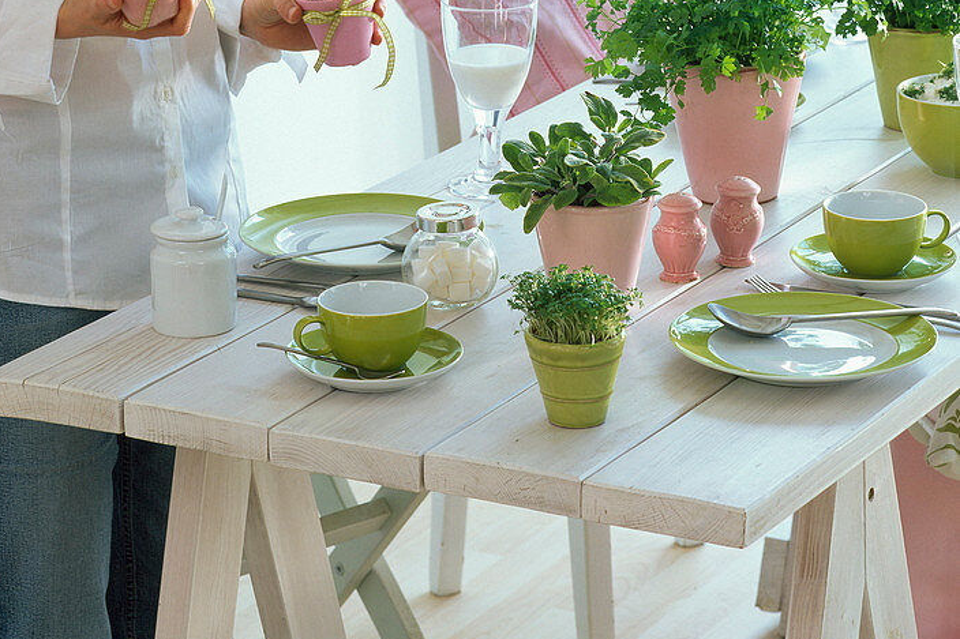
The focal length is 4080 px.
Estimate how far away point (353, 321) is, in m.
3.533
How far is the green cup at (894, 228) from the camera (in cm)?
368.9
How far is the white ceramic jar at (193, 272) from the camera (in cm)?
363.7
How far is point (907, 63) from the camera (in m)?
4.115
